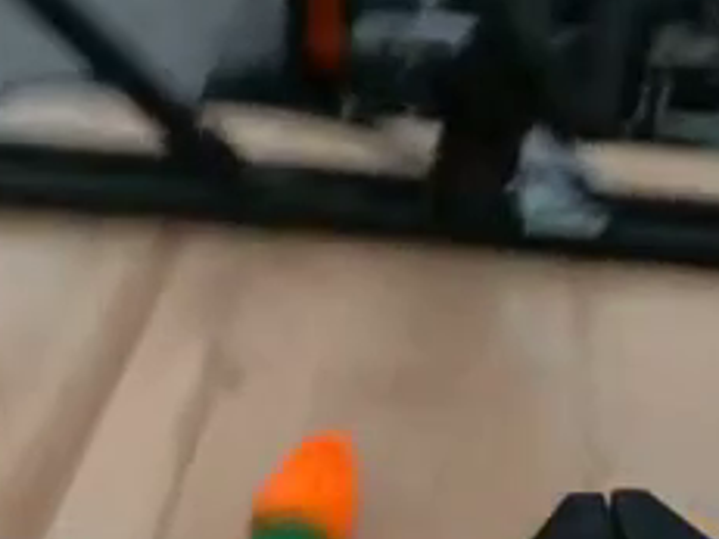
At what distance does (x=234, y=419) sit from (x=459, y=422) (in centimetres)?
10.7

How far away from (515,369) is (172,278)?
20.2 centimetres

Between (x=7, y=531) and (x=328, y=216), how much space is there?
0.926ft

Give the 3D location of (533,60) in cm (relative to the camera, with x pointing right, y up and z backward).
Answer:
(6.9, 8.0, -39.4)

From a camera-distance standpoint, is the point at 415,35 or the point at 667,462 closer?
the point at 415,35

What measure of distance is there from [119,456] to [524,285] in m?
0.263

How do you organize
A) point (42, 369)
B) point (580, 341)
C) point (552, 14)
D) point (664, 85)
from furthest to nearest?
point (580, 341)
point (42, 369)
point (664, 85)
point (552, 14)

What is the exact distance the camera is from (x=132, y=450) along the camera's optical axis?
1.524ft

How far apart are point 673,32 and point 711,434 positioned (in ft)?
0.649

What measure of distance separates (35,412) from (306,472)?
5.82 inches

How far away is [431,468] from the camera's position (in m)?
0.457

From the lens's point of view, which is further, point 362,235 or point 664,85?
point 362,235

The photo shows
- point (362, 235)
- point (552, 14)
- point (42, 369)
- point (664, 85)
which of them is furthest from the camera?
point (362, 235)

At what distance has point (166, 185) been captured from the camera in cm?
64.4

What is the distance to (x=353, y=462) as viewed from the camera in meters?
0.424

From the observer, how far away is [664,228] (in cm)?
63.6

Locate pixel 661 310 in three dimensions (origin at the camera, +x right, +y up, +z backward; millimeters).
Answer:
(182, -24, -588)

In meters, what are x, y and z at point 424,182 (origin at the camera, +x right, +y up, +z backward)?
(0.044, 0.056, -0.663)

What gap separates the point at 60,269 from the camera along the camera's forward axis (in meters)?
0.596

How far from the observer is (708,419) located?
19.50 inches

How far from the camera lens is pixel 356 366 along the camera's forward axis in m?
0.526

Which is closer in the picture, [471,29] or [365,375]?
[471,29]

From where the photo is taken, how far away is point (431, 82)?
0.444 m
